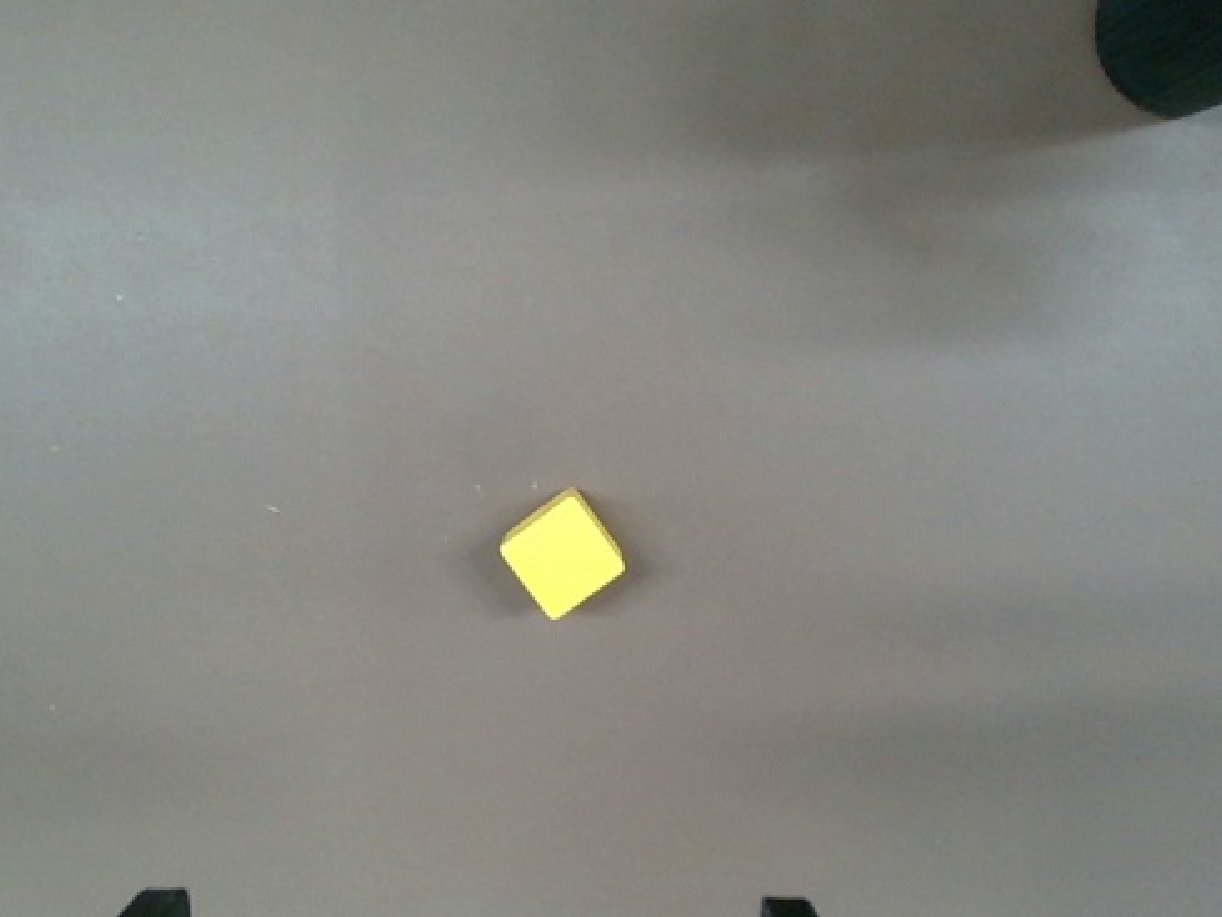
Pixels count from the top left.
the yellow block seen at 561,553 grip opening (inches): 2.3
the yellow block seen at 561,553 depth (inches): 20.6
